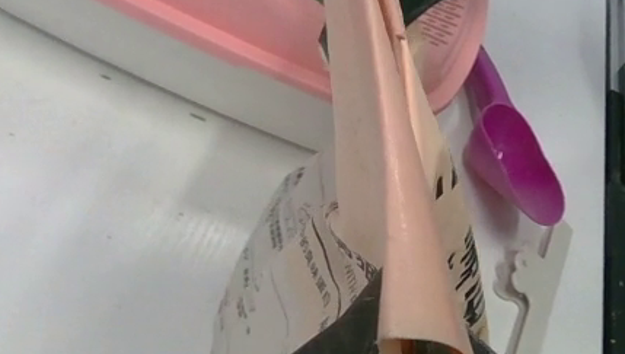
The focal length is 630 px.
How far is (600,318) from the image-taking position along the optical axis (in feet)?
1.43

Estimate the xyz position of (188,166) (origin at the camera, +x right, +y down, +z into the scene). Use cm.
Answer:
(-7.6, -0.6, 42.7)

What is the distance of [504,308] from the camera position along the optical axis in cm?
42.0

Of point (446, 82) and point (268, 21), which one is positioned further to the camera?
point (446, 82)

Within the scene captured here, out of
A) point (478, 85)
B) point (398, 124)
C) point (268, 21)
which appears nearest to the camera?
point (398, 124)

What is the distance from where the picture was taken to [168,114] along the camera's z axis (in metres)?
0.45

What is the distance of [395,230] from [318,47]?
0.30 metres

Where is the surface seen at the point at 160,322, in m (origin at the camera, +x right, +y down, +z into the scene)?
(-0.079, 0.079, 0.357)

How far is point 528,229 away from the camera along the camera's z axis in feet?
1.55

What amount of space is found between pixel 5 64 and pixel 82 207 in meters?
0.12

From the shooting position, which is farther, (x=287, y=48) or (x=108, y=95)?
(x=108, y=95)

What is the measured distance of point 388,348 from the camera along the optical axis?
0.297 feet

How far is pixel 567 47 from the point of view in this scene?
663mm

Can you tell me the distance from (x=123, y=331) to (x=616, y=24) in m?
0.67

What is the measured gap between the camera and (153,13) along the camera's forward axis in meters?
0.38

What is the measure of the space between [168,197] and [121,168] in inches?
1.31

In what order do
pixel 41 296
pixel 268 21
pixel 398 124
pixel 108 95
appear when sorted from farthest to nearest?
1. pixel 108 95
2. pixel 268 21
3. pixel 41 296
4. pixel 398 124

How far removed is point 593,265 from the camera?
0.47m

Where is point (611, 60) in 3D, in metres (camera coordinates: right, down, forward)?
(0.338, -0.134, 0.676)

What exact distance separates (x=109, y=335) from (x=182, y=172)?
0.382ft

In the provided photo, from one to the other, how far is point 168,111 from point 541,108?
33.6 centimetres

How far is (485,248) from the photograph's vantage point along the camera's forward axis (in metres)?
0.45

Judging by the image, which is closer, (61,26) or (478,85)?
(61,26)
